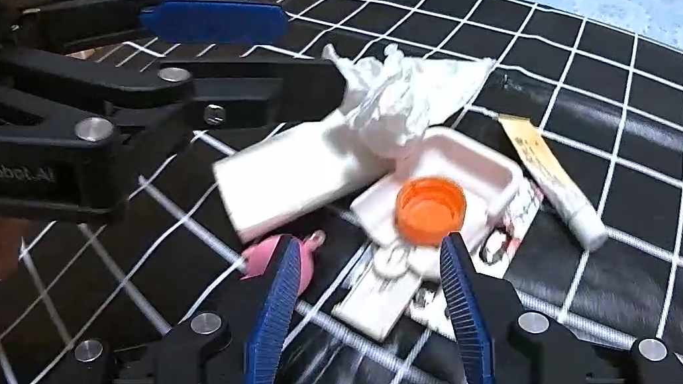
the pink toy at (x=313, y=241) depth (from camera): 16.2 cm
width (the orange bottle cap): 2.7 cm
